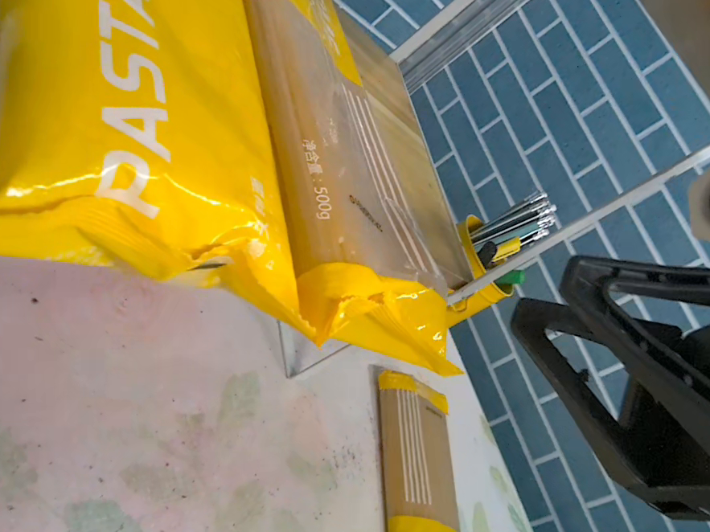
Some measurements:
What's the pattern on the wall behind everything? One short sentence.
The wall has a blue brick pattern with light lines between the bricks.

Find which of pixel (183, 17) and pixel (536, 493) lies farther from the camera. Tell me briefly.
That would be pixel (536, 493).

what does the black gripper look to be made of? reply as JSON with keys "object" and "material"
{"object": "black gripper", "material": "plastic"}

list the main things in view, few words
pasta packets, holder with utensils or pens, gripper, tabletop, wall

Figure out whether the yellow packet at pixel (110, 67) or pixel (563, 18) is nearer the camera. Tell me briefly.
It looks like the yellow packet at pixel (110, 67) is nearer.

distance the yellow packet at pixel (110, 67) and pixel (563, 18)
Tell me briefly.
Around 0.711 meters.

